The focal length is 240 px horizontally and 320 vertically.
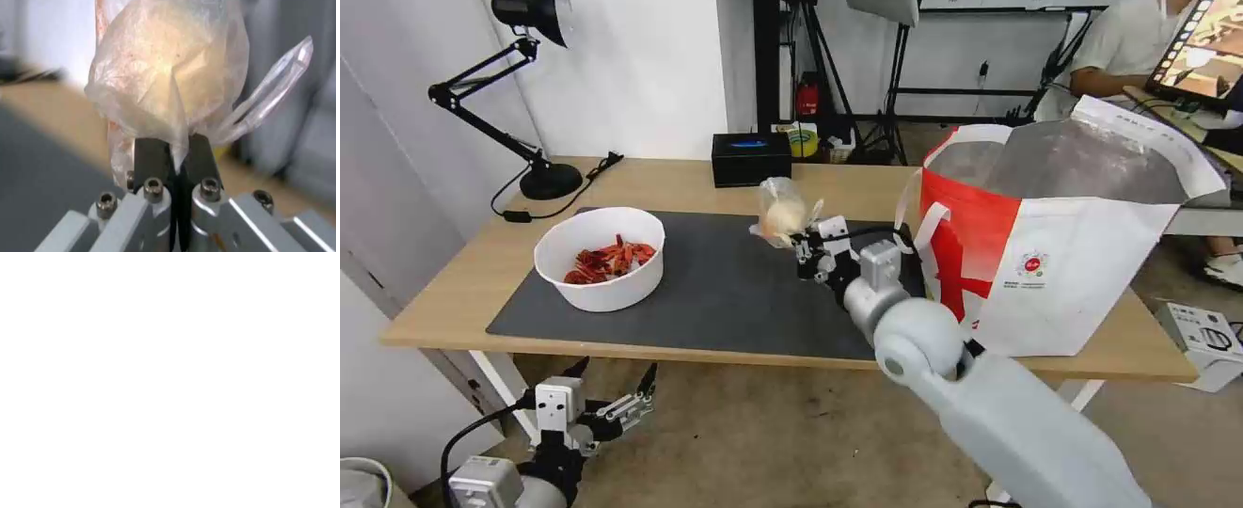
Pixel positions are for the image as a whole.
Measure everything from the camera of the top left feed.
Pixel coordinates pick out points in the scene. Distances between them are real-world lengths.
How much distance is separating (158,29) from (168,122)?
0.122ft

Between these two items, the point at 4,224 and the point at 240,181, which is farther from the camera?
the point at 240,181

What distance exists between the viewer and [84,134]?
0.546 meters

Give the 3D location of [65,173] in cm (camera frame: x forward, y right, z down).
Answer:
(41.5, -19.1, 6.6)

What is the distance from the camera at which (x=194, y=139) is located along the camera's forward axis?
124 mm

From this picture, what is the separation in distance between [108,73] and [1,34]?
0.936 m

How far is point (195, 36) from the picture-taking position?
0.401 feet

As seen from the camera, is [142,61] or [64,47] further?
[64,47]

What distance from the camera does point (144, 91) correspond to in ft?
0.389

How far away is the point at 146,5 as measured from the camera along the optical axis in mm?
126

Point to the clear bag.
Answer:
[170, 65]

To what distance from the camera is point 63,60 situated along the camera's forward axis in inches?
31.63

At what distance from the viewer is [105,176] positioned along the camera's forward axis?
44.4 centimetres

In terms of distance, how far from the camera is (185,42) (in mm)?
121

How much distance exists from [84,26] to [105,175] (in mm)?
464

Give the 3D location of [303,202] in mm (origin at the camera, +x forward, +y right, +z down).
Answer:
(588, 327, 140)

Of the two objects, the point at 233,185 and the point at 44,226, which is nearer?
the point at 44,226

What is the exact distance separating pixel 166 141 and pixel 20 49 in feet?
3.133
